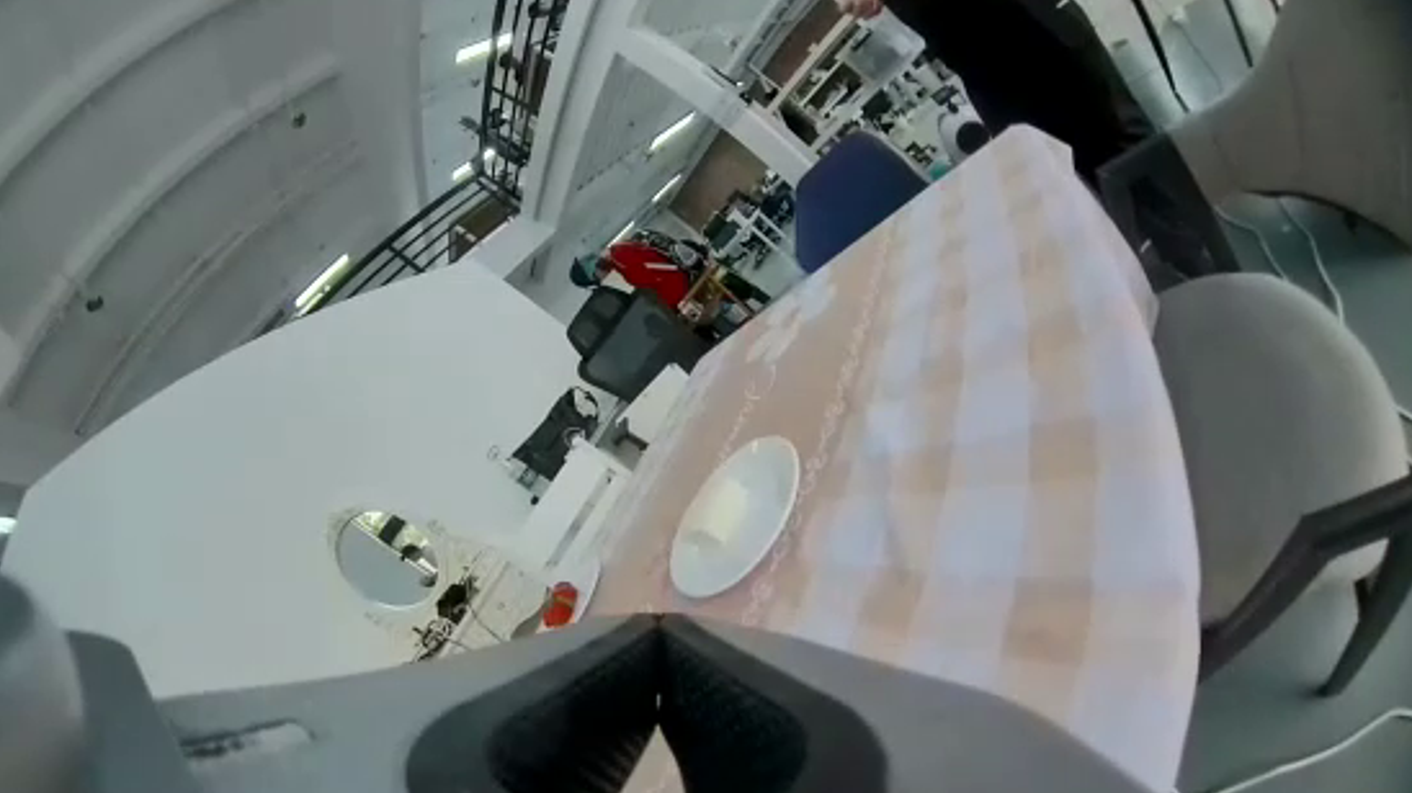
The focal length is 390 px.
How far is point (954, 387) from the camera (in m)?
0.191
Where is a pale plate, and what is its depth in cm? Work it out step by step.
Position in the image: (735, 516)
Edge pixels: (681, 590), (789, 446)
Size in the image = sqrt((789 - 681)**2 + (590 - 446)**2) = 180 px
True size ~ 14.7 cm
Distance = focal length * true size / size in the image = 390 * 14.7 / 180 = 31.9 cm
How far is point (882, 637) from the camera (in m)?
0.142
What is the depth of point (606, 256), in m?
2.075
